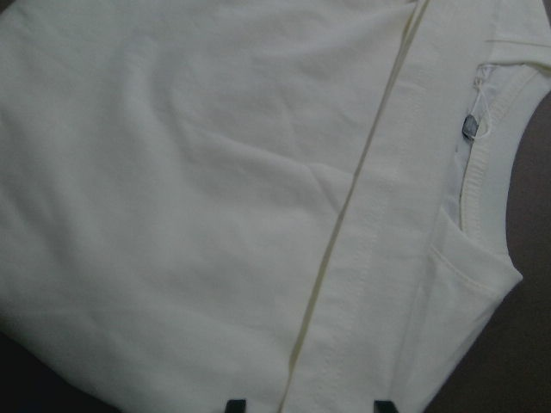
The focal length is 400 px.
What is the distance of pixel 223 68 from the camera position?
24.5cm

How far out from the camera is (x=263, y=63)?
0.252 m

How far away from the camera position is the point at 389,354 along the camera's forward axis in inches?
7.82

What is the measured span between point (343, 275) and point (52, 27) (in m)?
0.223

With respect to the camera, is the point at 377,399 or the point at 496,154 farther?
the point at 496,154

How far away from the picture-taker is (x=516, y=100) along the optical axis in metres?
0.270

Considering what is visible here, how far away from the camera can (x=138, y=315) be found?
7.39 inches

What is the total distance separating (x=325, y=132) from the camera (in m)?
0.241

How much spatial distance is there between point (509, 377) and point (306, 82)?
20.1 cm

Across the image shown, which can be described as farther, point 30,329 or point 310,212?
point 310,212

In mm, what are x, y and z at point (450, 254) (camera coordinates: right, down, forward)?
(97, 27, 222)

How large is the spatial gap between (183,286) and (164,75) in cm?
12.6

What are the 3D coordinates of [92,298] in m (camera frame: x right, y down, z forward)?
(-0.085, 0.043, 0.184)

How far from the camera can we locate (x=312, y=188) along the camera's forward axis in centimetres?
22.6

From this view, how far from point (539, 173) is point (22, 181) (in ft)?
0.986

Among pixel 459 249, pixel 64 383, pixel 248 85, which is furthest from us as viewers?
pixel 248 85

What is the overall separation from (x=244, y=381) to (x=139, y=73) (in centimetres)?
17.9

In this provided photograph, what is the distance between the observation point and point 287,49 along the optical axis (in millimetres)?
259

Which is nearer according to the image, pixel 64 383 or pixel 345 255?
pixel 64 383

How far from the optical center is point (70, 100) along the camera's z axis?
22.1 cm

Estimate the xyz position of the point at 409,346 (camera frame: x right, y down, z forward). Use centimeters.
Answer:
(6.7, 7.2, 20.2)

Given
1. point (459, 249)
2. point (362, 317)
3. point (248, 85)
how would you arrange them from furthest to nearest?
1. point (248, 85)
2. point (459, 249)
3. point (362, 317)

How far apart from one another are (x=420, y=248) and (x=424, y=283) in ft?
0.064
